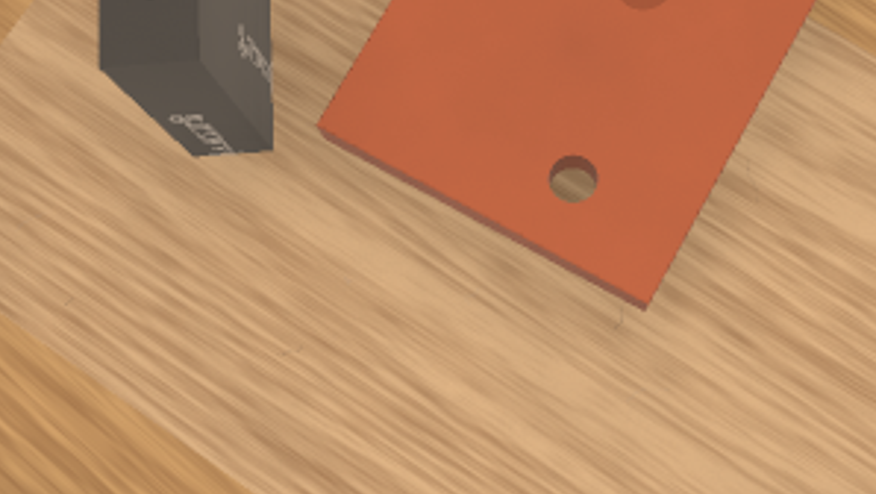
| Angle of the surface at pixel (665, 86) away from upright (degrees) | 90 |
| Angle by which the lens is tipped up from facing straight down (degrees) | 13 |
